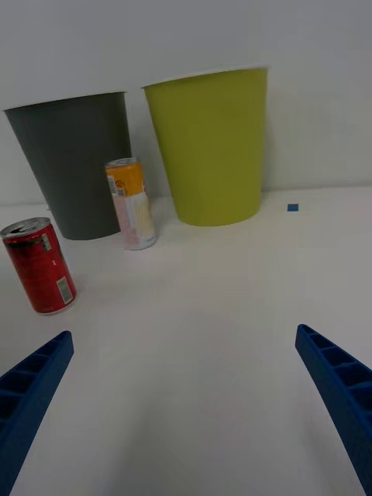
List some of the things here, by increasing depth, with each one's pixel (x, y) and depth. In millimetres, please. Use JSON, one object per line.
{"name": "red soda can", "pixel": [32, 246], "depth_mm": 313}
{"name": "orange and white can", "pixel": [124, 176], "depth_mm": 423}
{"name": "yellow-green bucket", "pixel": [209, 128], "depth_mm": 432}
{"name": "dark gray bucket", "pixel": [67, 144], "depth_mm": 457}

